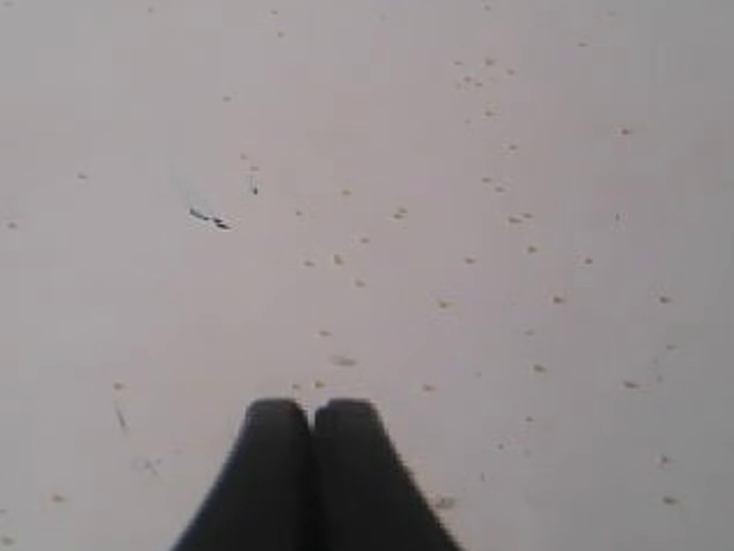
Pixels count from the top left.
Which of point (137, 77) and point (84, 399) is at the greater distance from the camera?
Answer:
Point (137, 77).
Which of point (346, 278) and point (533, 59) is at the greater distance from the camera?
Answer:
Point (533, 59).
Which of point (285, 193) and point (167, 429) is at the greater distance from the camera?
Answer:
Point (285, 193).
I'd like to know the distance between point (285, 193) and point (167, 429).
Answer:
8.5 centimetres.
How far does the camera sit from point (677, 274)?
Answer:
30.6 centimetres.
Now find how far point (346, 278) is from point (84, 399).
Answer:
7.5 centimetres.
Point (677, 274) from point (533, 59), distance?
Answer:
9.8 centimetres.
